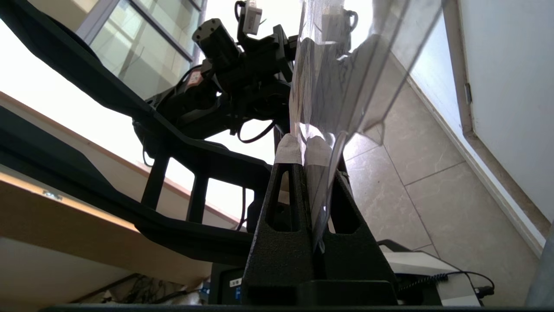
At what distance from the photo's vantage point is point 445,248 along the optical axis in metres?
1.169

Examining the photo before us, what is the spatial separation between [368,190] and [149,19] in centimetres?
196.8

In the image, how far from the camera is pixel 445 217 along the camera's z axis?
1.229 m

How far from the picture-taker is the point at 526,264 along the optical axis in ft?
3.307

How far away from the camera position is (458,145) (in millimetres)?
1309

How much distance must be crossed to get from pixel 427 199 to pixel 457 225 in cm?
16.8

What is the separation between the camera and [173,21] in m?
2.336

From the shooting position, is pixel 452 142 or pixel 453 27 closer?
pixel 453 27

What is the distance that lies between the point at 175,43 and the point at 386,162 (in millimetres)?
1815

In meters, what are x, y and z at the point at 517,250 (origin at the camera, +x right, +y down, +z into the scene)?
(0.893, 0.349, 1.036)

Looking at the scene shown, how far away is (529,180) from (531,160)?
0.119 meters

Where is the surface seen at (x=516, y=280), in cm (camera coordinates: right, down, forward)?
(85.9, 44.2, 100.0)

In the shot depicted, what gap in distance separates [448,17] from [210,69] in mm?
718

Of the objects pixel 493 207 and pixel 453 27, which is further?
pixel 493 207

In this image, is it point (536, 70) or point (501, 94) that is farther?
point (501, 94)

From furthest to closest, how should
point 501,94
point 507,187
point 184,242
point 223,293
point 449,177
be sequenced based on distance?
1. point 449,177
2. point 507,187
3. point 501,94
4. point 223,293
5. point 184,242

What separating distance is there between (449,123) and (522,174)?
0.488 meters

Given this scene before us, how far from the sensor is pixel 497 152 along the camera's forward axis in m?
1.007

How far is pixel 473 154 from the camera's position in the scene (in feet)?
3.860

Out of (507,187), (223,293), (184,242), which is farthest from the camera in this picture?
(507,187)

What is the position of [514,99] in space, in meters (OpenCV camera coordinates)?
(0.600, -0.146, 0.704)

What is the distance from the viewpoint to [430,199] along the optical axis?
1.304 meters

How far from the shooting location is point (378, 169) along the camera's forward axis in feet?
5.068
